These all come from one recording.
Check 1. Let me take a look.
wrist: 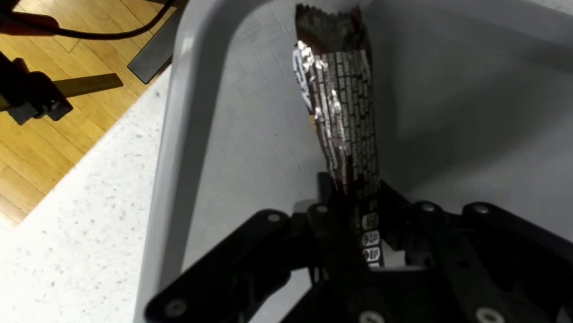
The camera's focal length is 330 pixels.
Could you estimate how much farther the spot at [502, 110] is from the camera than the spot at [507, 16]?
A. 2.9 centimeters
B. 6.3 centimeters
A. 2.9 centimeters
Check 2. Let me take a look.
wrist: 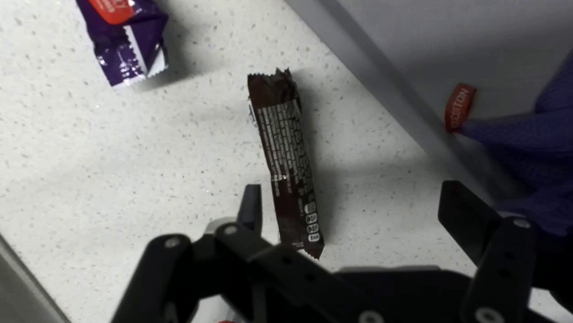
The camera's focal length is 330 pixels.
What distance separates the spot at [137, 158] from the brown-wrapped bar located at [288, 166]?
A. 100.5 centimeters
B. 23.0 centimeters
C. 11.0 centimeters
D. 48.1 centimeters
C. 11.0 centimeters
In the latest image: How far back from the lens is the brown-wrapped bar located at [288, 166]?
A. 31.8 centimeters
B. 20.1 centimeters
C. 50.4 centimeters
B. 20.1 centimeters
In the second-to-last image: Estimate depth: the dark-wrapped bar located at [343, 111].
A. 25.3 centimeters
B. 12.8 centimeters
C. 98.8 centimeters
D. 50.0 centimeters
B. 12.8 centimeters
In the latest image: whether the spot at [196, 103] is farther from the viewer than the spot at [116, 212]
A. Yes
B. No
B. No
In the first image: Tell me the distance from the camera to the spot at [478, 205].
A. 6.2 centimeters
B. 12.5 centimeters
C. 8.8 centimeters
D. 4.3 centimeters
B. 12.5 centimeters
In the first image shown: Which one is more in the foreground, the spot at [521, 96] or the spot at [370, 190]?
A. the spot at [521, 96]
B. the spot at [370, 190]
B. the spot at [370, 190]
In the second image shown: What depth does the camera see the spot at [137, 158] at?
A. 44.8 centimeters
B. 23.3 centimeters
B. 23.3 centimeters
